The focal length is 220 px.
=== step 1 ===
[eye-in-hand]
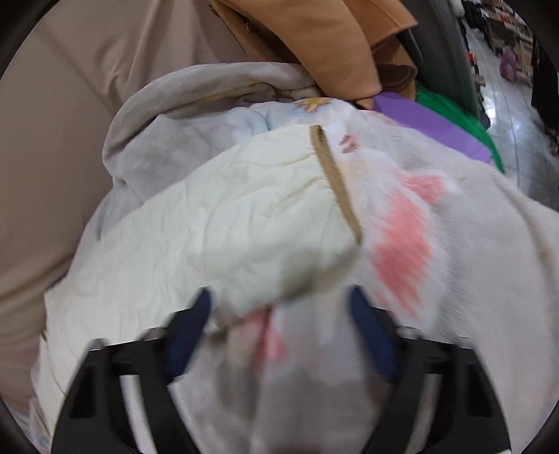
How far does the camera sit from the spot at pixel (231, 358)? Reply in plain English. The distance from the camera to the spot at pixel (231, 358) comes out to 100 mm.
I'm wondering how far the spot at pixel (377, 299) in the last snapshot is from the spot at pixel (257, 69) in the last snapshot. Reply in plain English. From the spot at pixel (257, 69) in the last snapshot to the spot at pixel (377, 299) in the last snapshot it is 292 mm.
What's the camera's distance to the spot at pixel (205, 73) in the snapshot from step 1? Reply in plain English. The scene depth at the spot at pixel (205, 73) in the snapshot from step 1 is 210 mm.
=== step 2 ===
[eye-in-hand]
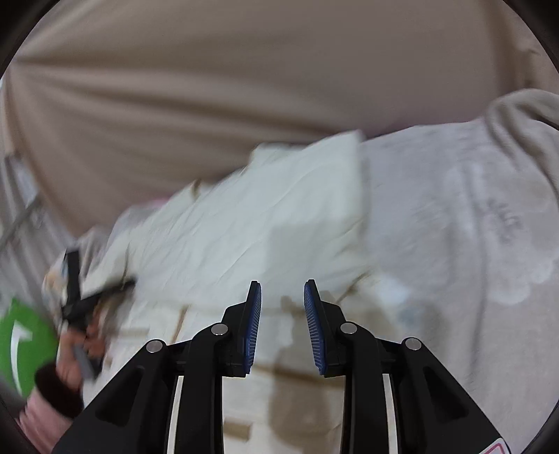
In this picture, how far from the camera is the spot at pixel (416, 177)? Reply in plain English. The spot at pixel (416, 177) lies at roughly 193 mm from the camera.
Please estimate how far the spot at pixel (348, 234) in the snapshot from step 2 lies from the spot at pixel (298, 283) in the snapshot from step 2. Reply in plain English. Taking depth into account, the spot at pixel (348, 234) in the snapshot from step 2 and the spot at pixel (298, 283) in the snapshot from step 2 are 62 mm apart.
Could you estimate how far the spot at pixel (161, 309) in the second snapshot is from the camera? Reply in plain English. The range from the camera to the spot at pixel (161, 309) in the second snapshot is 252 mm.
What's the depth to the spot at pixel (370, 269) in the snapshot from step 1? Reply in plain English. The spot at pixel (370, 269) in the snapshot from step 1 sits 95 mm from the camera.
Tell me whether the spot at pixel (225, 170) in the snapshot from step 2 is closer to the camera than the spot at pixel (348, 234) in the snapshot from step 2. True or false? false
